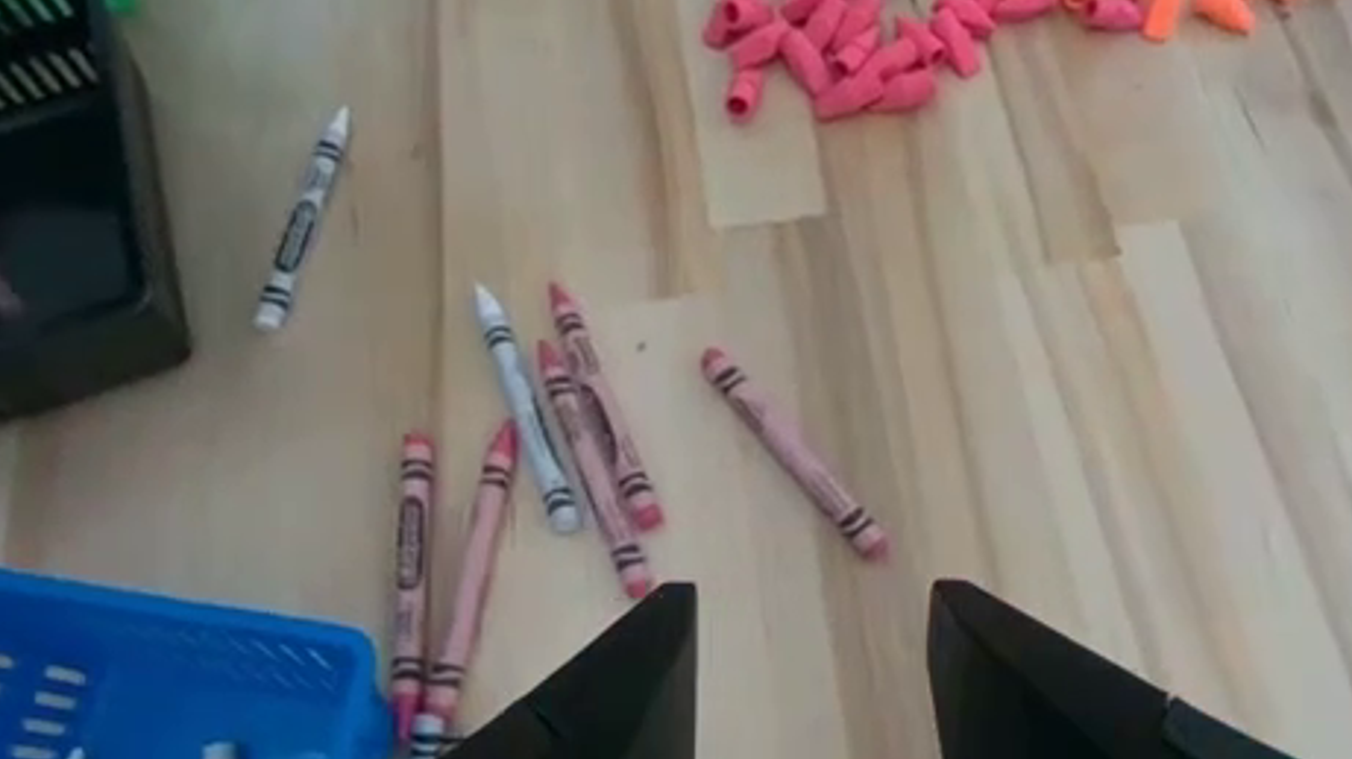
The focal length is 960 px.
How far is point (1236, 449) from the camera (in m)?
0.298
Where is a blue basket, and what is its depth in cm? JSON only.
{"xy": [45, 666], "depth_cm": 25.4}
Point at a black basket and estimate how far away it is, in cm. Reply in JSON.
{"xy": [7, 89], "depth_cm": 34.2}
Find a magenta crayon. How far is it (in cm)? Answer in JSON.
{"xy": [761, 417], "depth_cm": 29.9}
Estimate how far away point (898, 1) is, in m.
0.369
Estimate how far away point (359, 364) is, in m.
0.314
